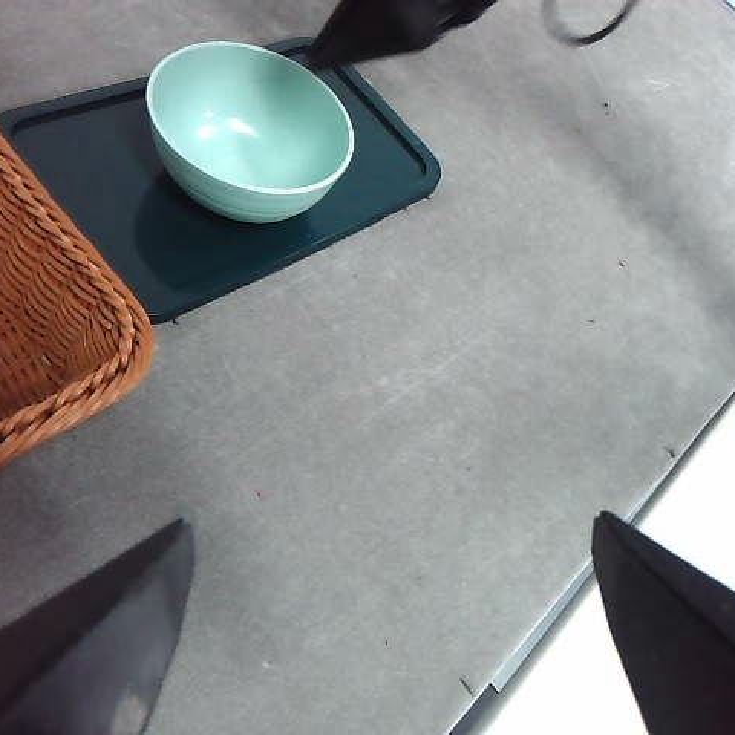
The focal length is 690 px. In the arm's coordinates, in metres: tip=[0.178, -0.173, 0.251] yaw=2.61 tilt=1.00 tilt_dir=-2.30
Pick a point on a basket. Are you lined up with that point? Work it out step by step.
Basket: pixel (66, 348)
Going straight down, the gripper lands at: (243, 730)
Error right in the image ~ -0.110 m
Error up in the image ~ 0.158 m
Image right, in the arm's axes = (cos(yaw), sin(yaw)) = (cos(2.61), sin(2.61)) = (-0.862, 0.507)
Image up, in the arm's axes = (-sin(yaw), cos(yaw)) = (-0.507, -0.862)
Move = error right * image right + error up * image up = -0.110 * (-0.862, 0.507) + 0.158 * (-0.507, -0.862) = (0.015, -0.192) m
New position = tip + move = (0.178, -0.173) + (0.015, -0.192) = (0.193, -0.365) m
Length of the move = sqrt(0.015**2 + (-0.192)**2) = 0.193 m
Lined up (within 0.02 m)? 0.193 >= 0.02, so no
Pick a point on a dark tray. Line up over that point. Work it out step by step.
Dark tray: pixel (181, 256)
Going straight down, the gripper lands at: (243, 730)
Error right in the image ~ -0.070 m
Error up in the image ~ 0.245 m
Image right, in the arm's axes = (cos(yaw), sin(yaw)) = (cos(2.61), sin(2.61)) = (-0.862, 0.507)
Image up, in the arm's axes = (-sin(yaw), cos(yaw)) = (-0.507, -0.862)
Move = error right * image right + error up * image up = -0.070 * (-0.862, 0.507) + 0.245 * (-0.507, -0.862) = (-0.064, -0.247) m
New position = tip + move = (0.178, -0.173) + (-0.064, -0.247) = (0.114, -0.420) m
Length of the move = sqrt((-0.064)**2 + (-0.247)**2) = 0.255 m
Lined up before the move (within 0.02 m)? 0.255 >= 0.02, so no
